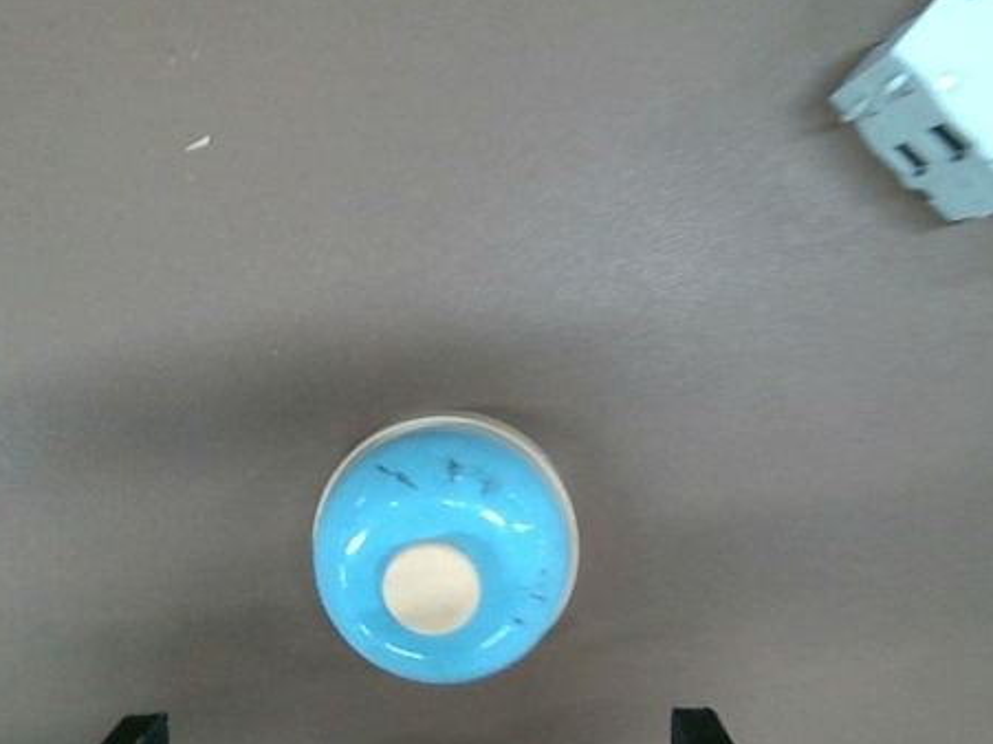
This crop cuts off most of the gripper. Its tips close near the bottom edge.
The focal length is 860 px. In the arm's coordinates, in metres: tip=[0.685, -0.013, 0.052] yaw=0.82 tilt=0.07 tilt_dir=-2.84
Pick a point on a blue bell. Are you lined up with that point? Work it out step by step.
Blue bell: pixel (443, 575)
Spot straight below the gripper: (431, 682)
Offset right in the picture ≈ 0.004 m
Offset up in the picture ≈ 0.027 m
Picture right, in the arm's axes = (cos(yaw), sin(yaw)) = (cos(0.82), sin(0.82)) = (0.682, 0.731)
Picture up, in the arm's axes = (-sin(yaw), cos(yaw)) = (-0.731, 0.682)
Move = offset right · picture right + offset up · picture up = 0.004 · (0.682, 0.731) + 0.027 · (-0.731, 0.682) = (-0.017, 0.021) m
Goal = tip + move = (0.685, -0.013) + (-0.017, 0.021) = (0.668, 0.008) m
Length of the move = √((-0.017)² + 0.021²) = 0.027 m
Lined up (within 0.02 m)? 0.027 ≥ 0.02, so no
